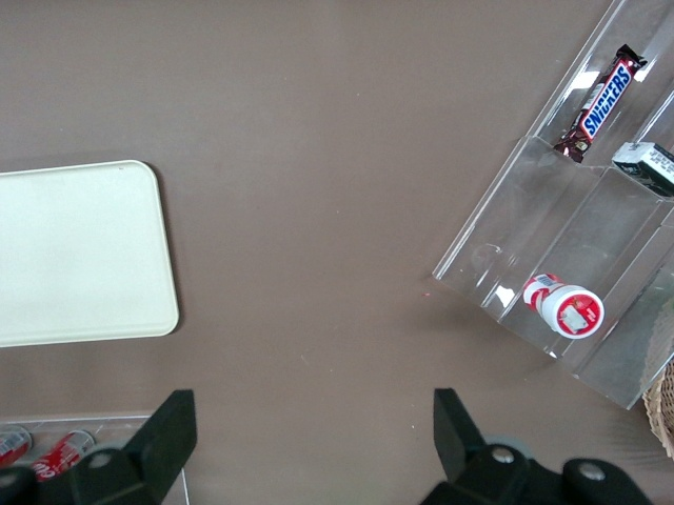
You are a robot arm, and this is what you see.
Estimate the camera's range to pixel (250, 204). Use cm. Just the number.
59.4
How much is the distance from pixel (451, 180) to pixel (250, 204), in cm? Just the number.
28.3
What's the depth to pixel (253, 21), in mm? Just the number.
555
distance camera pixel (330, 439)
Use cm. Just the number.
64.9
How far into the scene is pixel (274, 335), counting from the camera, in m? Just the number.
0.627
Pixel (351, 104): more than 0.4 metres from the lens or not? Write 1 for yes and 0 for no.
1
